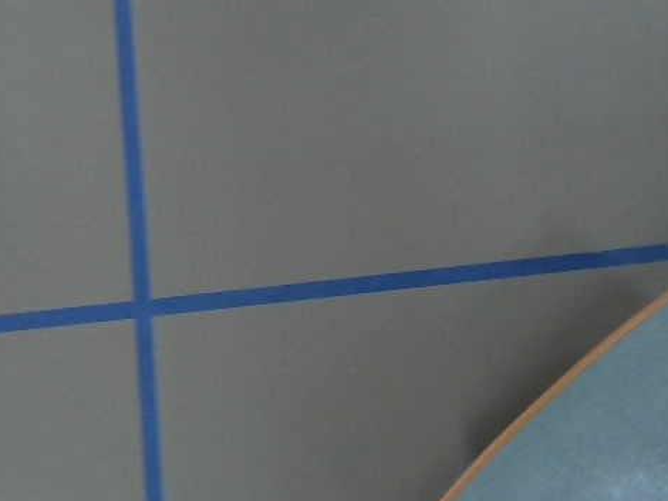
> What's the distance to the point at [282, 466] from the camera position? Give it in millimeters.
It's 380 millimeters away.
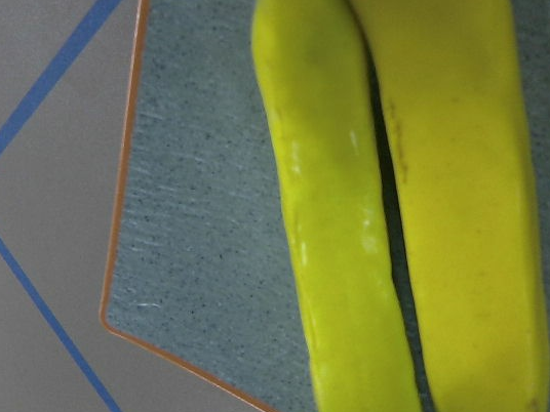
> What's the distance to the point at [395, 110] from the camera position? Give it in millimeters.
It's 132 millimeters away.
